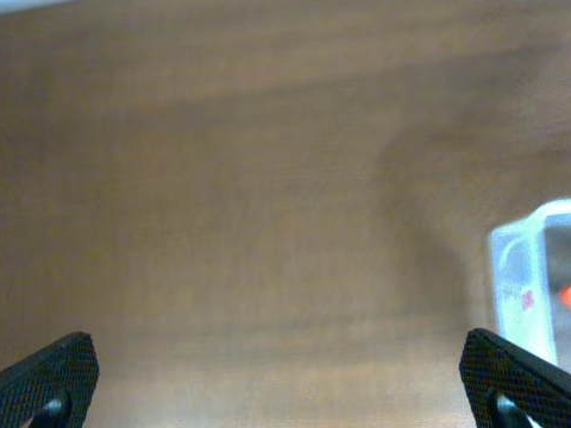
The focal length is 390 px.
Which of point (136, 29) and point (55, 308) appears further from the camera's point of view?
point (136, 29)

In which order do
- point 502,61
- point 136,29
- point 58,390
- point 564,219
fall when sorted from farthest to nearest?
point 136,29, point 502,61, point 564,219, point 58,390

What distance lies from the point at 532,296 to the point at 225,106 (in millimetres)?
317

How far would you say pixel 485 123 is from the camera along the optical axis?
36.9 centimetres

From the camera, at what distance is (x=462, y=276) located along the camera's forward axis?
1.163 feet

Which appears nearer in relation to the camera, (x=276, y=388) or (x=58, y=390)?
(x=58, y=390)

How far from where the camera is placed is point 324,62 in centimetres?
39.5

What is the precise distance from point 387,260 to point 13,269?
38.8 centimetres

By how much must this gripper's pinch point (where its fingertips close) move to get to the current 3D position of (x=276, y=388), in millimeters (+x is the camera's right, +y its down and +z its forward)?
(-7, 129, 266)

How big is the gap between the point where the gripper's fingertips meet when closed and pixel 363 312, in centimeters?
28.1

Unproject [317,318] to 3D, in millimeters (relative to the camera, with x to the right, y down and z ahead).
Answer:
(30, 98, 364)

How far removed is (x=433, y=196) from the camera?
36.6 cm

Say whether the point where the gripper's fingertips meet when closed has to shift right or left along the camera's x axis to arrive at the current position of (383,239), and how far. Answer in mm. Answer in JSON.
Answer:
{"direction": "right", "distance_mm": 94}

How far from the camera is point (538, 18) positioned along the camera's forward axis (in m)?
0.376

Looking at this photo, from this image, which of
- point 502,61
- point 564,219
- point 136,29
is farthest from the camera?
point 136,29

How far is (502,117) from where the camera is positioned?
368mm

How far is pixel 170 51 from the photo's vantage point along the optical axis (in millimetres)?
416

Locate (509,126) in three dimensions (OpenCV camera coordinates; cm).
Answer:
(21.3, -8.3, 36.6)

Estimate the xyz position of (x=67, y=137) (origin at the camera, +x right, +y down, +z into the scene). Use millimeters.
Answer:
(-239, -84, 418)

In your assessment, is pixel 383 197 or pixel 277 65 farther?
pixel 277 65

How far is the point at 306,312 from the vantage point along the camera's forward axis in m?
0.366

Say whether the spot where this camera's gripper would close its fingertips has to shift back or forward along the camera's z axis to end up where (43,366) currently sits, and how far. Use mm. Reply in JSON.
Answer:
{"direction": "back", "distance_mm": 21}

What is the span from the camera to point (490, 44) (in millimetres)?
378

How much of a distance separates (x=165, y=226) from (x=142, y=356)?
0.130 meters

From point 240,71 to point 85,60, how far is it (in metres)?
0.180

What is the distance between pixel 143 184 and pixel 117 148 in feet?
0.169

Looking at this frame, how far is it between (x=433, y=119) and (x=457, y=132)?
26 millimetres
